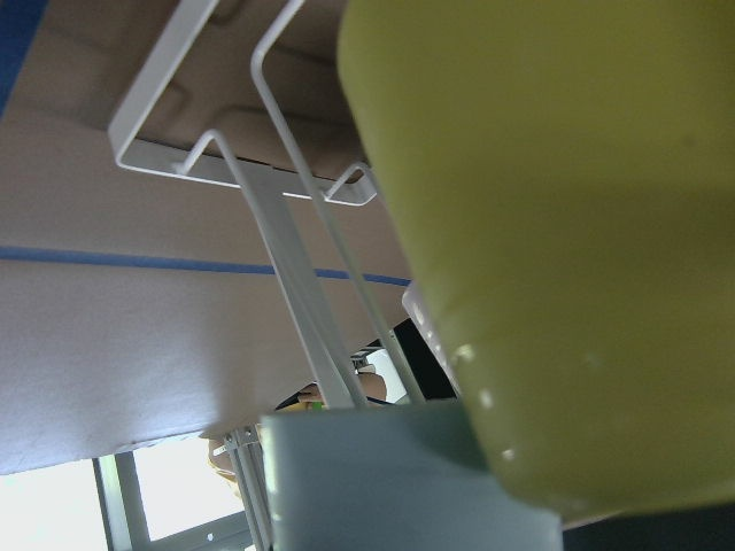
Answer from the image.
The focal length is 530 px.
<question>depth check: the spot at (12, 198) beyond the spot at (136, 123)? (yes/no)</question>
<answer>Yes</answer>
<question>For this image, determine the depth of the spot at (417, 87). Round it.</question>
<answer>8 centimetres</answer>
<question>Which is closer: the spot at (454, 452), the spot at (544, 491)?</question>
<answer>The spot at (544, 491)</answer>
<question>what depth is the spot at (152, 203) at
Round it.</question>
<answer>24 centimetres</answer>
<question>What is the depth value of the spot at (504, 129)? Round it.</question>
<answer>7 centimetres</answer>
